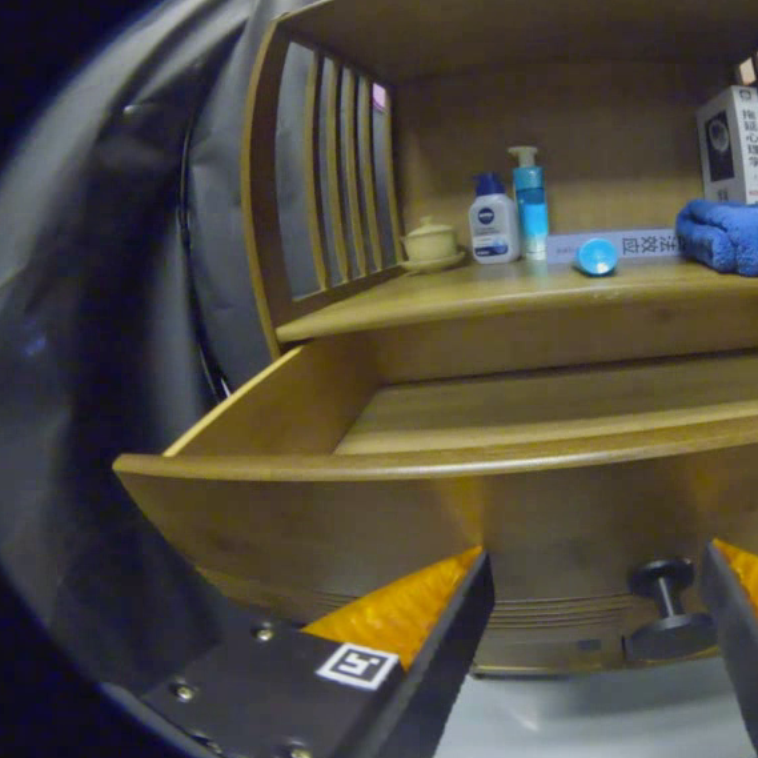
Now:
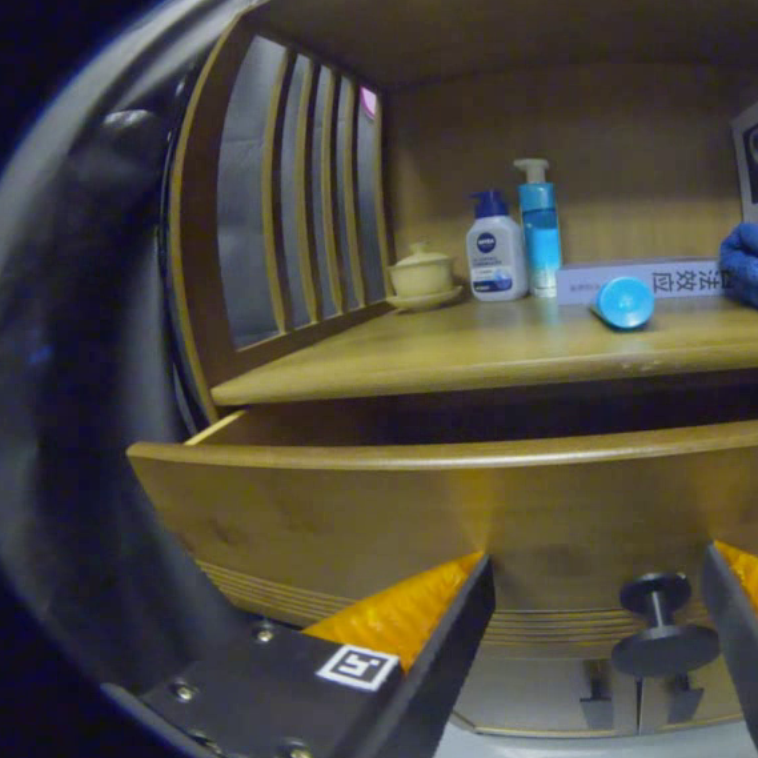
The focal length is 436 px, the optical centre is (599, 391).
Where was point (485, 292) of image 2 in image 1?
[485, 256]
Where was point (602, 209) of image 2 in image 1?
[584, 187]
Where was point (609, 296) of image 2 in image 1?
[584, 252]
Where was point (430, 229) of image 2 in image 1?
[435, 205]
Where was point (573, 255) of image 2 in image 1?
[558, 225]
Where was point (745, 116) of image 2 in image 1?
[706, 109]
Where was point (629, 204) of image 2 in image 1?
[605, 183]
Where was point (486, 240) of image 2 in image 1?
[486, 214]
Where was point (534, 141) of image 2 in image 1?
[524, 130]
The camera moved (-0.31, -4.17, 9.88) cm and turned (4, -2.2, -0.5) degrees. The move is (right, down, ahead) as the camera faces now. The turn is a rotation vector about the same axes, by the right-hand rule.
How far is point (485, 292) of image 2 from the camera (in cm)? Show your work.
Same point in image 1: (485, 256)
Lens distortion: too large to triangulate
Estimated depth: about 46.0 cm
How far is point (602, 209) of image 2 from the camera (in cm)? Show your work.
Same point in image 1: (584, 187)
Lens distortion: too large to triangulate
Estimated depth: about 50.8 cm
